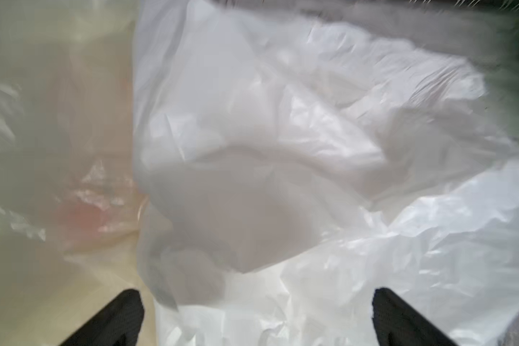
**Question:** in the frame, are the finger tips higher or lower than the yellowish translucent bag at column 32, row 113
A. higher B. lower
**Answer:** B. lower

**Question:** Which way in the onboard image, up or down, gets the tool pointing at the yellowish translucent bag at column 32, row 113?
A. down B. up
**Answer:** B. up

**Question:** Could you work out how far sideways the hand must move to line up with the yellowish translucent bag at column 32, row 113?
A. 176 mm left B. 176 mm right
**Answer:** A. 176 mm left

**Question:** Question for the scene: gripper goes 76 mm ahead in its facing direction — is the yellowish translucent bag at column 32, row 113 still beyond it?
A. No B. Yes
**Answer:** B. Yes

